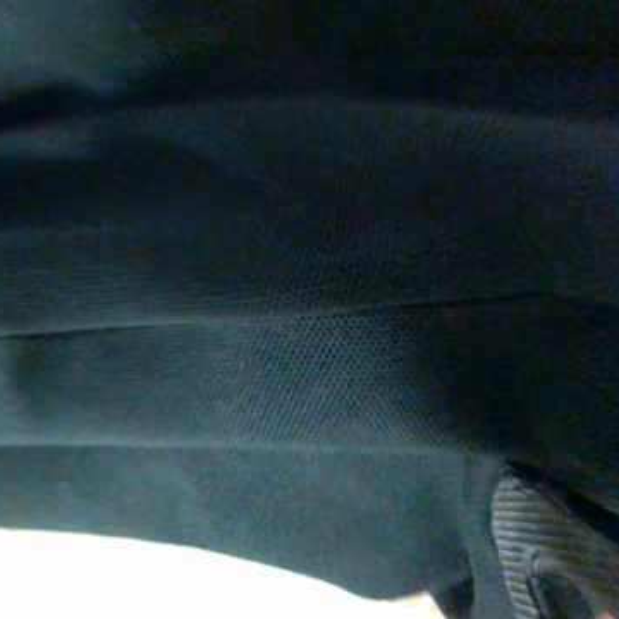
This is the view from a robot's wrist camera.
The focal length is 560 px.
The arm's lateral step to align the jaws with the black fabric at (224,265) is 0.001 m left.
The along-axis distance from the fingertips to the black fabric at (224,265) works out to 0.010 m.
